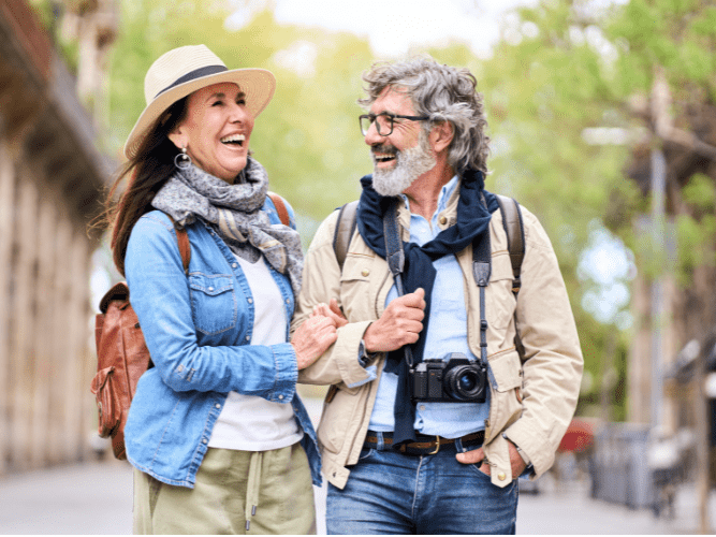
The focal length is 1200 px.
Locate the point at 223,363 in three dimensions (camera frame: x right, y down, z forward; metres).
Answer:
(-0.39, 0.27, 3.45)

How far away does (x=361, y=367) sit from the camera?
3651mm

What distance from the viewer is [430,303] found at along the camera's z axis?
3744 millimetres

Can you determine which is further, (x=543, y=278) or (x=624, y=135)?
(x=624, y=135)

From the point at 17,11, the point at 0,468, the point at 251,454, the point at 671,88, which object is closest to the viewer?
the point at 251,454

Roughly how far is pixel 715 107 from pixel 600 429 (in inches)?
369

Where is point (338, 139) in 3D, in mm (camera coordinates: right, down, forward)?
(-589, -3937, 36370)

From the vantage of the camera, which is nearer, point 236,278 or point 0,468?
point 236,278

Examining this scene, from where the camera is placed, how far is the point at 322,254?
157 inches

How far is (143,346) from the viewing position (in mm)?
3627

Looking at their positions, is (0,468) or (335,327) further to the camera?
(0,468)

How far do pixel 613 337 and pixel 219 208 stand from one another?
43238 millimetres

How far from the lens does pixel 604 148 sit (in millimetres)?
31606

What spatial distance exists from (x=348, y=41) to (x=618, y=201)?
20.4m

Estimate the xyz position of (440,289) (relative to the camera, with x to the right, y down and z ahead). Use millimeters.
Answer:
(261, 66, 3782)

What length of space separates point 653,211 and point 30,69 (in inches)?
466

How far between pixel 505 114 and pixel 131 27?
42.0 ft

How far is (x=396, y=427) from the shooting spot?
3662 mm

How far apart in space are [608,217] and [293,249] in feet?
53.8

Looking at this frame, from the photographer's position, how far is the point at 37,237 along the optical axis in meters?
27.8

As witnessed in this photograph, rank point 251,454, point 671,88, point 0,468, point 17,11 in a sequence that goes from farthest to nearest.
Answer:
1. point 0,468
2. point 17,11
3. point 671,88
4. point 251,454

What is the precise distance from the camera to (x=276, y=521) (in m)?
3.63

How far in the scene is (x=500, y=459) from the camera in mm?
3648
